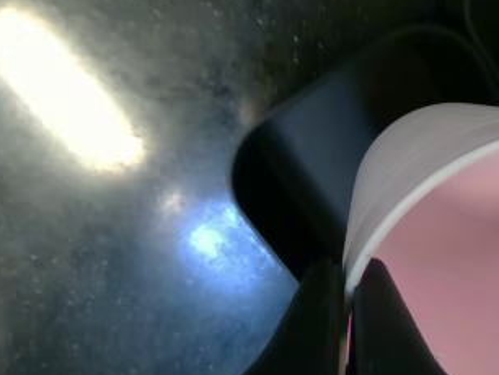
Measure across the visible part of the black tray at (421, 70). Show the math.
True span ≈ 11.0 cm
Edge pixels: (257, 231), (462, 37)
Span in pixels = √((462 − 257)² + (231 − 37)²) = 282 px
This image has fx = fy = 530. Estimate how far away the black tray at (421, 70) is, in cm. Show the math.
Depth = focal length × true span / span in pixels = 530 × 11.0 / 282 = 20.7 cm
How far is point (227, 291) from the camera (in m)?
0.21
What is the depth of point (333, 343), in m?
0.07
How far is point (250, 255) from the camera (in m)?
0.21
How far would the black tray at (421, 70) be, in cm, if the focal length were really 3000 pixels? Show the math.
Depth = focal length × true span / span in pixels = 3000 × 11.0 / 282 = 117.0 cm
